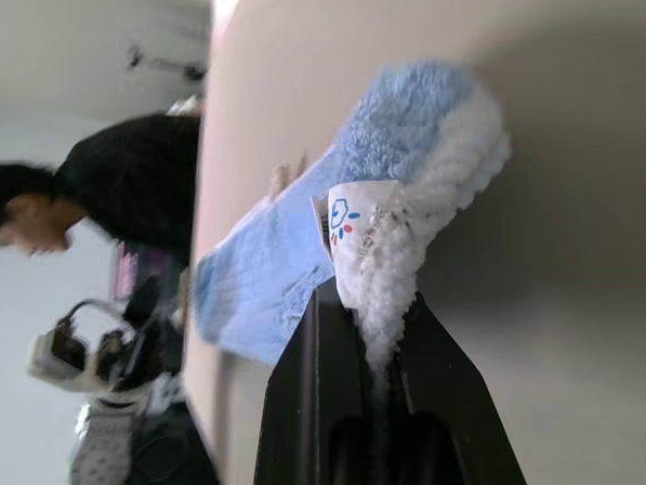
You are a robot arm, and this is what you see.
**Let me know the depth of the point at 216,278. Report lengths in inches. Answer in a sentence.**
Along the camera's viewing axis, the point at 216,278 is 12.5 inches out.

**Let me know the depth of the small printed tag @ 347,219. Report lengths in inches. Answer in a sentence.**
Along the camera's viewing axis, the small printed tag @ 347,219 is 3.0 inches out.

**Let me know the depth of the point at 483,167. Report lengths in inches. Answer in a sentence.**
Along the camera's viewing axis, the point at 483,167 is 3.2 inches out.

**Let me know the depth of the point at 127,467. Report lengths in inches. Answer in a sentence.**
Along the camera's viewing axis, the point at 127,467 is 17.9 inches out.

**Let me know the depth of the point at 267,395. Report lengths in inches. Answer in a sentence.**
Along the camera's viewing axis, the point at 267,395 is 2.4 inches out.

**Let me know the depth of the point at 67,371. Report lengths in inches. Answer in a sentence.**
Along the camera's viewing axis, the point at 67,371 is 14.8 inches out.

